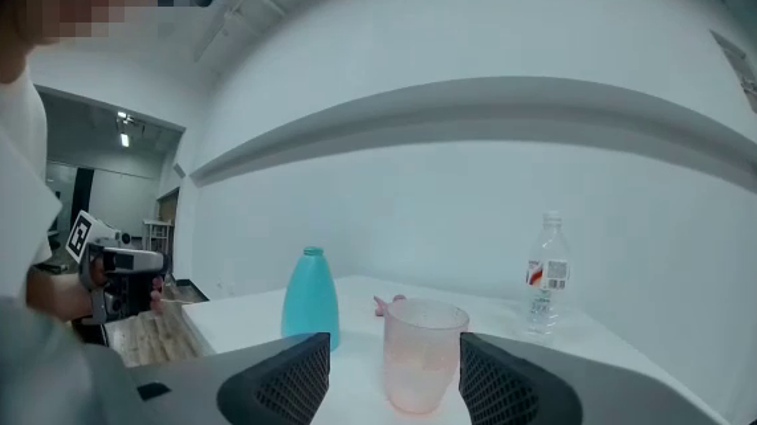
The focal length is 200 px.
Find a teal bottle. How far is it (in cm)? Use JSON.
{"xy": [309, 311], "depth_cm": 23.3}
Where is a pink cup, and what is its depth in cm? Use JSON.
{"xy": [434, 318], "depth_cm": 19.8}
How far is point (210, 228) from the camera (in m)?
1.744
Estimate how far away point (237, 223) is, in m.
1.419
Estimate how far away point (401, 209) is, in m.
0.810
